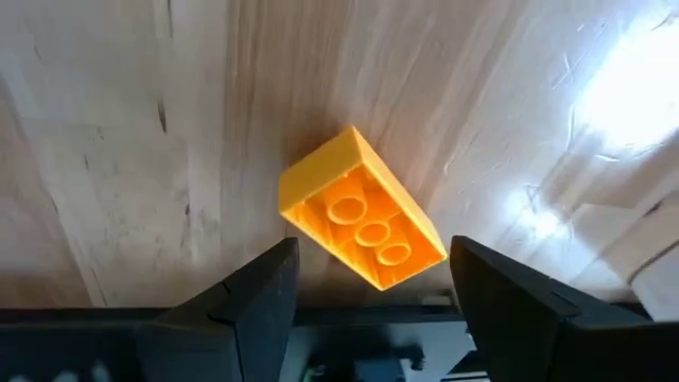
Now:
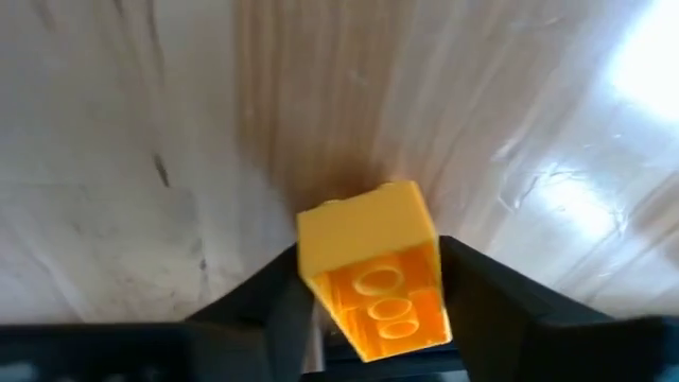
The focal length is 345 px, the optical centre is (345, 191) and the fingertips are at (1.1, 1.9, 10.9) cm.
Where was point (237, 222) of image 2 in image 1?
[219, 169]
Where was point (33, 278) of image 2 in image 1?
[43, 215]
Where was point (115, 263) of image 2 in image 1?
[113, 204]
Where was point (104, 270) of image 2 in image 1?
[103, 209]
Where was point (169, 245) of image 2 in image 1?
[160, 189]
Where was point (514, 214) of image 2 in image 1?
[444, 181]
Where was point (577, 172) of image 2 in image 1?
[490, 146]
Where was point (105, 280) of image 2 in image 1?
[103, 220]
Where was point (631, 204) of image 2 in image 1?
[538, 178]
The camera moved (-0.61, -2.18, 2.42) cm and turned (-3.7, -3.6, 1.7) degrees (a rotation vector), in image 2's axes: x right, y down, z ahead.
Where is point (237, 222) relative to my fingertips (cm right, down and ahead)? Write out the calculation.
Same point in image 1: (219, 169)
Lens distortion: small
With the camera's turn undone = (219, 169) rotated by (3.7, 3.6, -1.7) degrees = (241, 151)
Disparity in y = 151 - 222 = -71 px
Pixels from centre = 151 - 191 = -40 px
Depth = (focal length * move down - pixels from centre * move ahead) / disparity = (345 * (-2.18) - (-40) * 2.42) / (-71) = (-752.1 - (-96.8)) / (-71) = -655.3 / (-71) = 9.2 cm
Right of the camera = (x - centre x) * depth / focal length = (237 - 345) * 9.2 / 345 = -2.9 cm
Down from the camera = (y - centre y) * depth / focal length = (222 - 191) * 9.2 / 345 = 0.8 cm
From the fingertips = (right, down, depth) - fingertips = (-2.9, 0.8, 9.2) - (1.1, 1.9, 10.9) = (-4.0, -1.1, -1.7) cm
Would closing now pinch that exact spot? maybe
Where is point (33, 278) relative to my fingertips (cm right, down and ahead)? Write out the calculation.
Same point in image 1: (43, 215)
Lens distortion: small
With the camera's turn undone = (43, 215) rotated by (3.7, 3.6, -1.7) degrees = (81, 200)
Disparity in y = 200 - 278 = -78 px
Pixels from centre = 200 - 191 = 9 px
Depth = (focal length * move down - pixels from centre * move ahead) / disparity = (345 * (-2.18) - 9 * 2.42) / (-78) = (-752.1 - 21.78) / (-78) = -773.88 / (-78) = 9.9 cm
Right of the camera = (x - centre x) * depth / focal length = (33 - 345) * 9.9 / 345 = -9.0 cm
Down from the camera = (y - centre y) * depth / focal length = (278 - 191) * 9.9 / 345 = 2.5 cm
From the fingertips = (right, down, depth) - fingertips = (-9.0, 2.5, 9.9) - (1.1, 1.9, 10.9) = (-10.1, 0.6, -1.0) cm
Would closing now pinch that exact spot? no
